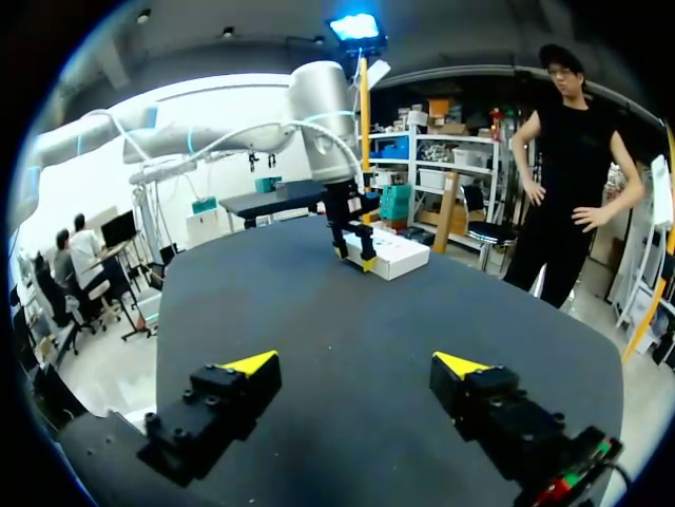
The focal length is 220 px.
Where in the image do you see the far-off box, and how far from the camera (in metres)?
(396,255), 0.477 metres

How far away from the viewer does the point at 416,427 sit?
18.7cm

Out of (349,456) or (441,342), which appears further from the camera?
(441,342)

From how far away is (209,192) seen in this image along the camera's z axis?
2454 millimetres

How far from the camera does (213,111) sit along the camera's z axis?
79.18 inches

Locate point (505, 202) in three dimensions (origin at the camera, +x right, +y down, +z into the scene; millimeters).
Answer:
(1781, -796, 2039)

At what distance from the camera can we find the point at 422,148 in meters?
2.472

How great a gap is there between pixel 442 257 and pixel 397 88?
3.661 m

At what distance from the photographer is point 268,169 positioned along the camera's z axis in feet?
9.524

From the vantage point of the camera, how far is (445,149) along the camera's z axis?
2.246 metres

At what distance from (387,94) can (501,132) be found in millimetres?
2200

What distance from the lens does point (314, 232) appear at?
770 millimetres

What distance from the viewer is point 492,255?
7.324 feet

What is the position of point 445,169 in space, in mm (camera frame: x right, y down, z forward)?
(1170, -1274, 2408)

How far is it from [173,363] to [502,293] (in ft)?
2.126

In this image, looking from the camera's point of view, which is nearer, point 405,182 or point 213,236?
point 213,236

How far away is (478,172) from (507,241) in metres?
1.509

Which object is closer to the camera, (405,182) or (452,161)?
(452,161)
